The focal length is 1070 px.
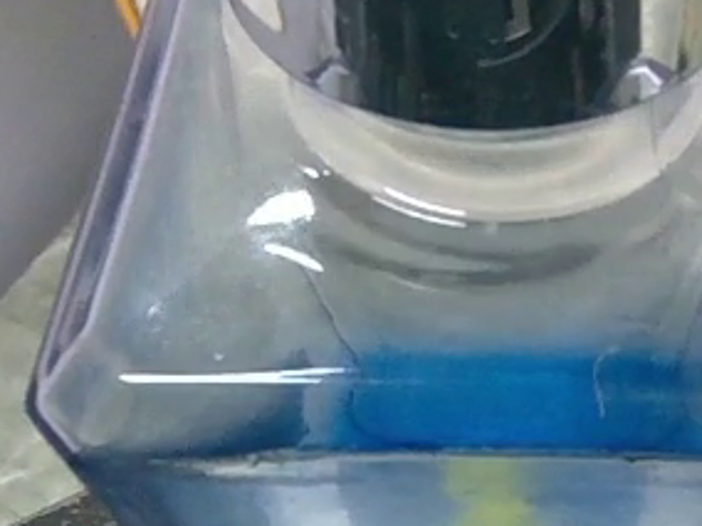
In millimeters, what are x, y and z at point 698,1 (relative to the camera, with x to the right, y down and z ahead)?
(22, -17, 67)

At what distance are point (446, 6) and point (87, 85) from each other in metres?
0.46

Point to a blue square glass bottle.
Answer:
(478, 505)

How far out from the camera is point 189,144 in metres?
0.09

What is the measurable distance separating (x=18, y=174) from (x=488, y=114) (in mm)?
436

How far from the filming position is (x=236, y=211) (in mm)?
81

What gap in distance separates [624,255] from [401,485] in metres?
0.02

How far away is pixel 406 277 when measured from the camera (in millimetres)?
76

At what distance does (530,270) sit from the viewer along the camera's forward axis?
7.5 centimetres

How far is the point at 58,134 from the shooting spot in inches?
19.41

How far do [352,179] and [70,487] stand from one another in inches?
14.01

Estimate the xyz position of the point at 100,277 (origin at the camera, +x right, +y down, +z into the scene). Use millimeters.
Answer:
(-17, 1, 79)

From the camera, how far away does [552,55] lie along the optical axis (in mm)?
66

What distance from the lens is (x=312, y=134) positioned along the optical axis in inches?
3.11

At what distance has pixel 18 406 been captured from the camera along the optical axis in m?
0.44
